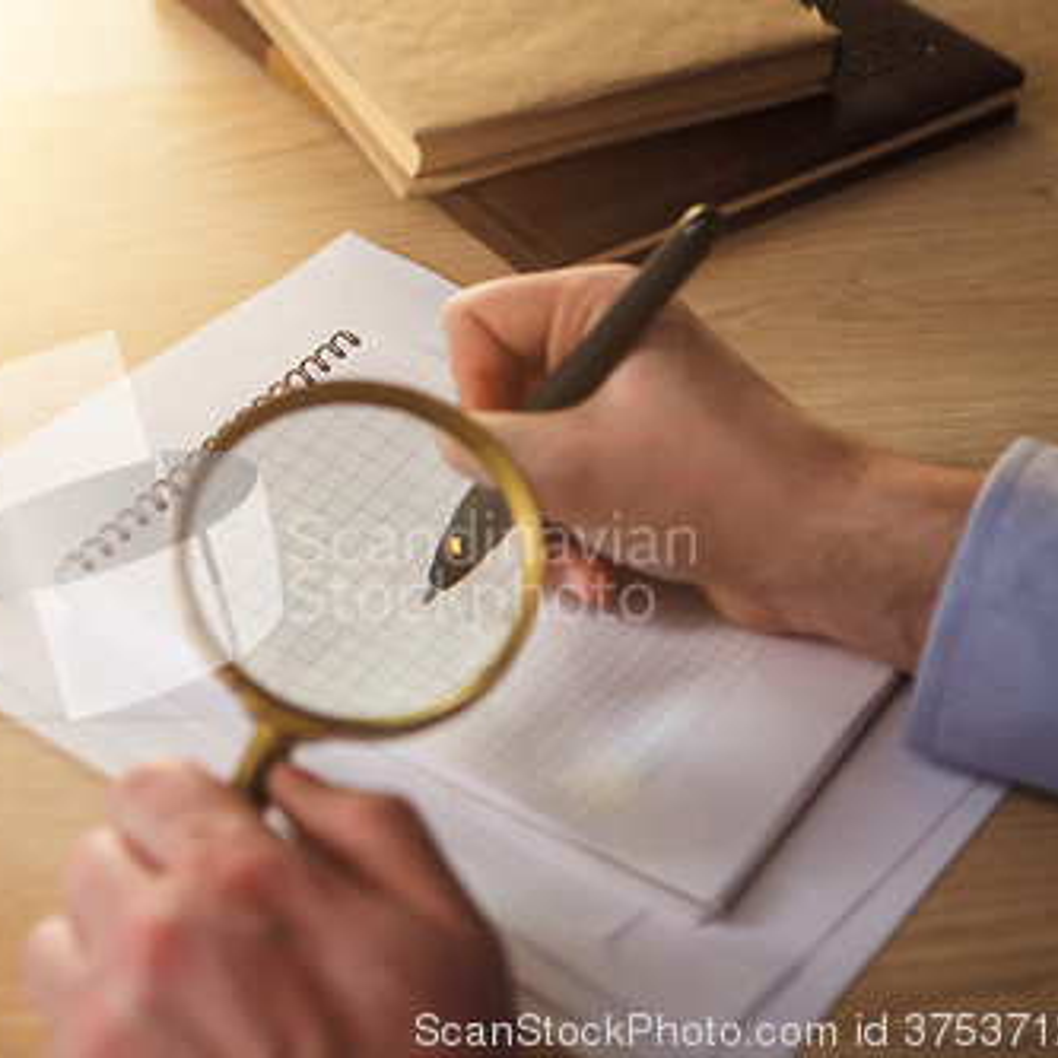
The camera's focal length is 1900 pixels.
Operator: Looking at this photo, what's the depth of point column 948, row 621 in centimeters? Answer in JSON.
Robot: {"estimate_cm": 43.7}
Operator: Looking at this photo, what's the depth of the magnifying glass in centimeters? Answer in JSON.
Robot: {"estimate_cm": 45.4}
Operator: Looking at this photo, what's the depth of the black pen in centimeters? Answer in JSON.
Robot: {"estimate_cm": 45.6}
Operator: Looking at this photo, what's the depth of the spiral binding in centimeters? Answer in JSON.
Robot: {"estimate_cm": 49.4}
